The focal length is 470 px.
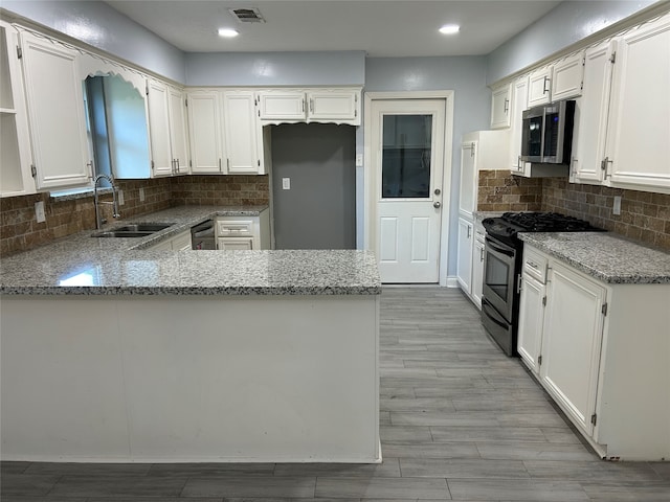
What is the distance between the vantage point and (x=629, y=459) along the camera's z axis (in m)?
2.24

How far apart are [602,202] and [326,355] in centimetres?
246

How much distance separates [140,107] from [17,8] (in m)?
1.54

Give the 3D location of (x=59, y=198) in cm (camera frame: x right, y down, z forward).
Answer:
(-181, -35, 305)

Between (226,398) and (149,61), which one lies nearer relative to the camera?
(226,398)

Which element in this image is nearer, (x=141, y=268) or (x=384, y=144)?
(x=141, y=268)

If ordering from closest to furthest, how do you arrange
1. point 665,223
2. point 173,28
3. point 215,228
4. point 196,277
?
1. point 196,277
2. point 665,223
3. point 173,28
4. point 215,228

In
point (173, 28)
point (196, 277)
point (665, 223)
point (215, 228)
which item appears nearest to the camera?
point (196, 277)

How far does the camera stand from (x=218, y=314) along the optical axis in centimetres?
207

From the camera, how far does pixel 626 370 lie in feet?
7.13

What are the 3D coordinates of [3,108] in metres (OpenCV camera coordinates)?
(-1.59, -0.68, 2.23)

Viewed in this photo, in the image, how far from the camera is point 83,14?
2.79 meters

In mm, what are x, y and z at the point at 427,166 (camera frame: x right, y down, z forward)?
(1018, -926, 5117)

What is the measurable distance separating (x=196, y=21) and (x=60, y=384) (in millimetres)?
2686

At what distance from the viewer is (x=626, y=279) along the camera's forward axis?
208cm

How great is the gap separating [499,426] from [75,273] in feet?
7.57

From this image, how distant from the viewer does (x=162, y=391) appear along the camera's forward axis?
7.11 ft

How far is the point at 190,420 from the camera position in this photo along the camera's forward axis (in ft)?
7.20

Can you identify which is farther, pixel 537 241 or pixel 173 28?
pixel 173 28

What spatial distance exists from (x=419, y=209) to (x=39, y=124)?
12.2 feet

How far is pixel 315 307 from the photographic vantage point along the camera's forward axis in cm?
206

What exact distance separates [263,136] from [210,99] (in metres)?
0.62

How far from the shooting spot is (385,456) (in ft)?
7.45
